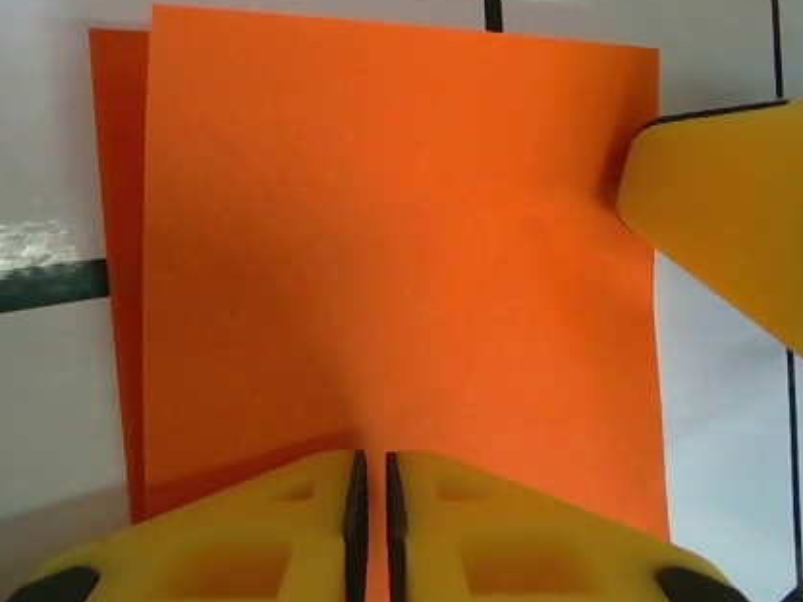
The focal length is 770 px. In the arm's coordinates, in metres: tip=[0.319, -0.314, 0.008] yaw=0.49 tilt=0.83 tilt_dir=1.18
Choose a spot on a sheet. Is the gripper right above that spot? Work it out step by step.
Sheet: pixel (388, 242)
Where the gripper would land: (347, 473)
Gap right in the picture ≈ 0.004 m
Gap up in the picture ≈ 0.029 m
Picture right, in the arm's axes = (cos(yaw), sin(yaw)) = (cos(0.49), sin(0.49)) = (0.882, 0.471)
Picture up, in the arm's axes = (-sin(yaw), cos(yaw)) = (-0.471, 0.882)
Move = gap right × picture right + gap up × picture up = 0.004 × (0.882, 0.471) + 0.029 × (-0.471, 0.882) = (-0.010, 0.027) m
Goal = tip + move = (0.319, -0.314) + (-0.010, 0.027) = (0.309, -0.287) m
Distance to move = √((-0.010)² + 0.027²) = 0.029 m
Lined up (within 0.02 m)? 0.029 ≥ 0.02, so no
